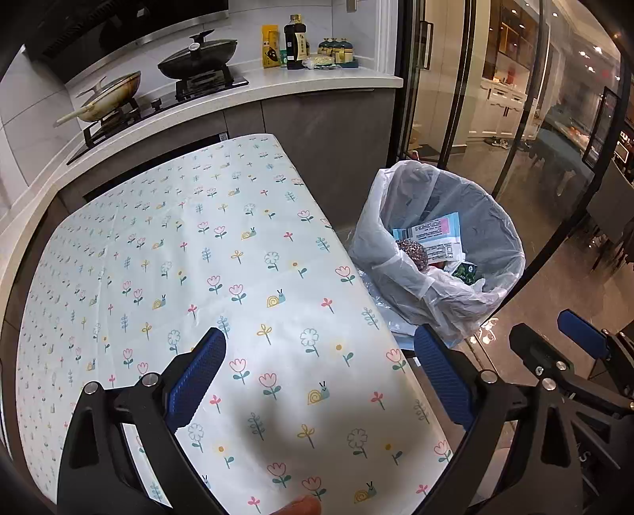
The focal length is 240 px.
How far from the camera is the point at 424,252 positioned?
14.40 inches

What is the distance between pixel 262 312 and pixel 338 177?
2.799 ft

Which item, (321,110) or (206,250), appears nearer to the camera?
(206,250)

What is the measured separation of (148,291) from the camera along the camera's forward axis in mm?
239

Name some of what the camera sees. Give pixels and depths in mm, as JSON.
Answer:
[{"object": "tablecloth", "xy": [197, 258], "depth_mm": 266}]

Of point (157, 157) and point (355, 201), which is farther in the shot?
point (355, 201)

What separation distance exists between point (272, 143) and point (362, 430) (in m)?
0.48

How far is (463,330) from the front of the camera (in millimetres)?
269

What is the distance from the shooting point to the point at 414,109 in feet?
2.73

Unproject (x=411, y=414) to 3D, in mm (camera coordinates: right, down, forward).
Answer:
(76, 128, 158)

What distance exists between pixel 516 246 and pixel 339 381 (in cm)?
31.3

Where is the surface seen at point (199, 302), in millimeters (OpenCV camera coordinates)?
(-123, 47, 230)

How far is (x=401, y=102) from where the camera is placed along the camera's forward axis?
2.565 feet

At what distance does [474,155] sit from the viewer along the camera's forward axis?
6.326 ft

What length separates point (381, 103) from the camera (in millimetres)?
764

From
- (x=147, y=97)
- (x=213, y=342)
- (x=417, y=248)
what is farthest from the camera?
(x=147, y=97)

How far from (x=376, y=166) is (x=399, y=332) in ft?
2.85

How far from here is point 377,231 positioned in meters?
0.26
